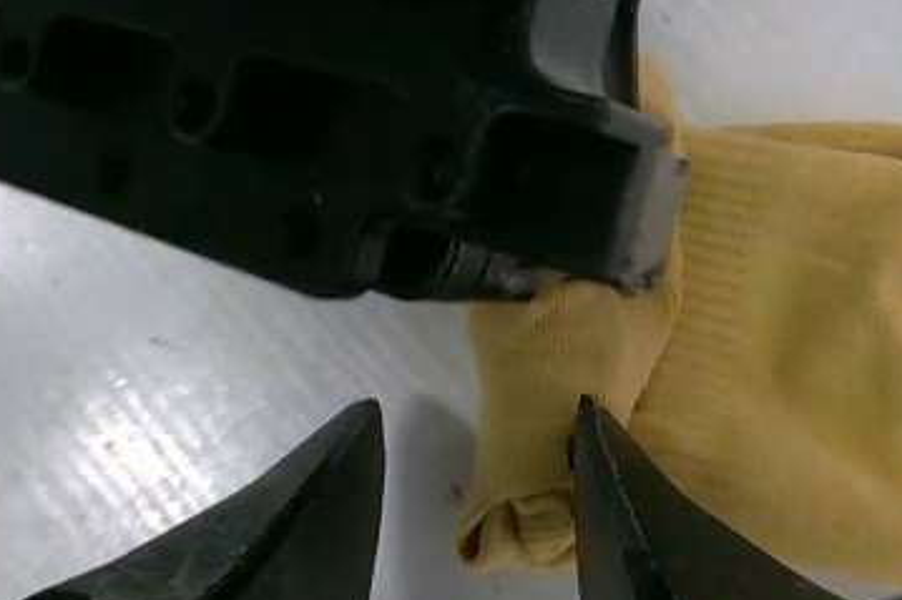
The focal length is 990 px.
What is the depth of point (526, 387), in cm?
14.9
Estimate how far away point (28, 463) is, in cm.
16.3
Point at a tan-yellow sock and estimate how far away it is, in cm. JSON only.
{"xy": [895, 365], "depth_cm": 15.1}
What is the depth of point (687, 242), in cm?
16.1
